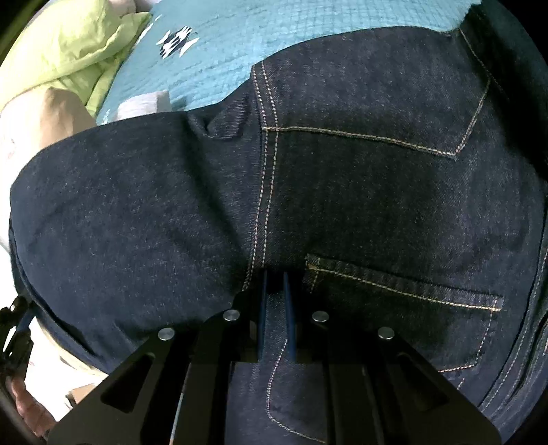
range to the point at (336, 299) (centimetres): 11.2
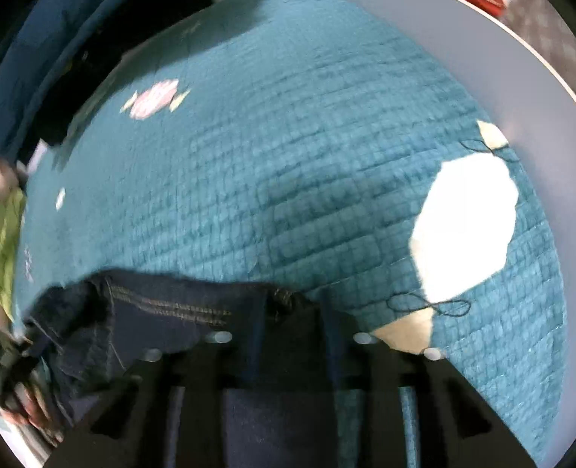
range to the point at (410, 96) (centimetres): 15.1
